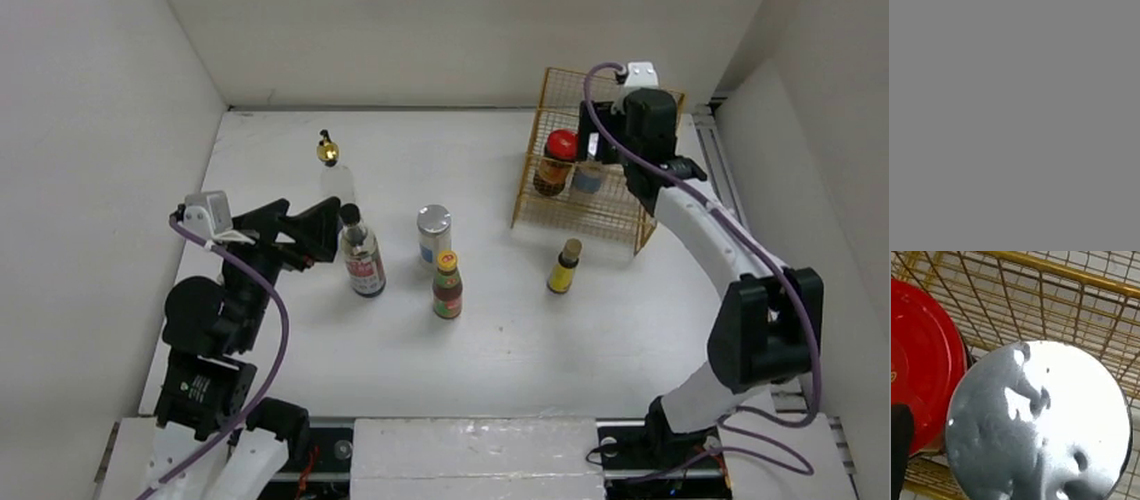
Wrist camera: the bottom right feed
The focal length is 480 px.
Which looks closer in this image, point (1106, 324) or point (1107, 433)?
point (1107, 433)

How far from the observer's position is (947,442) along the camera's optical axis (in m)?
0.144

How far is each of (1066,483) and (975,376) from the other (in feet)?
0.137

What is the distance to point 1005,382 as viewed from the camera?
14.5cm

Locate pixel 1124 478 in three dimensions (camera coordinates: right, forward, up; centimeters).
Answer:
(7.2, 31.1, -6.7)

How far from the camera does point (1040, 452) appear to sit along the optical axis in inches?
5.53

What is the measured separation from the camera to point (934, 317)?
164 millimetres

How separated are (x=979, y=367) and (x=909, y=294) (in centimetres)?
4.1

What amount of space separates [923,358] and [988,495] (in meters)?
0.051

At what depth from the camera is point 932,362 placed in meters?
0.162

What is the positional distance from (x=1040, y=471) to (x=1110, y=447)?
0.021 metres

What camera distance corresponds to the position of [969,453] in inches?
5.62

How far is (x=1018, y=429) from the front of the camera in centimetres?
14.2

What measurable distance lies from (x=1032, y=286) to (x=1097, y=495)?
227 mm

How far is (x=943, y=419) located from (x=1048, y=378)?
39 millimetres

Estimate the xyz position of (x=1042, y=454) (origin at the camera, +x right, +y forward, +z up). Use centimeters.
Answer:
(0.8, 14.0, -2.3)

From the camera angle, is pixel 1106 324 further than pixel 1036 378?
Yes

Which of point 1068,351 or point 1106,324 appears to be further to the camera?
point 1106,324

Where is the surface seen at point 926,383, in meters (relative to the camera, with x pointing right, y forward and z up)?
(-0.029, 0.161, -0.002)

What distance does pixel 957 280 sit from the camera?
1.149 feet

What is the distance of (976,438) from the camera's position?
143 mm
